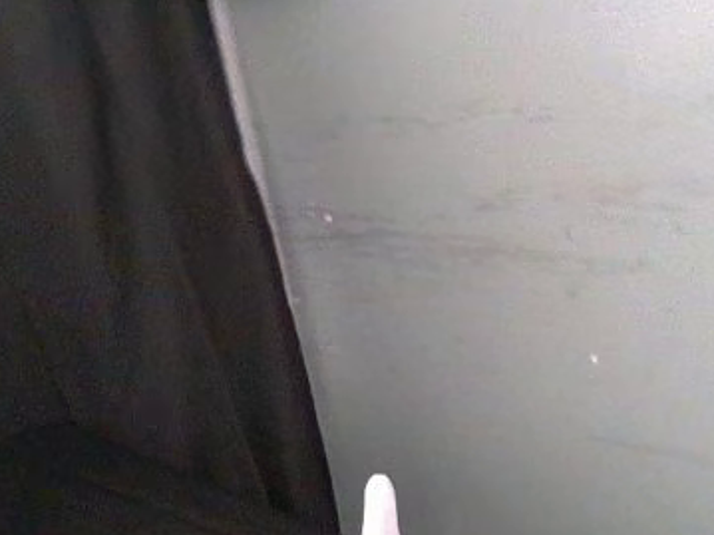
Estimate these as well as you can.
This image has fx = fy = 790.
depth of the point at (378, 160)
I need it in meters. 0.85 m
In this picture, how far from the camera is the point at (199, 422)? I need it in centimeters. 101 cm
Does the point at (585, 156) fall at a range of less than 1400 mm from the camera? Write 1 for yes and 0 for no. 1
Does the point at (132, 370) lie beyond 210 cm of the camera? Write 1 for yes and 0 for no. 0
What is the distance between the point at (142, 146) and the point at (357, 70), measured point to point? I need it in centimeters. 26 cm
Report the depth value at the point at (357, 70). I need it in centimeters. 82 cm
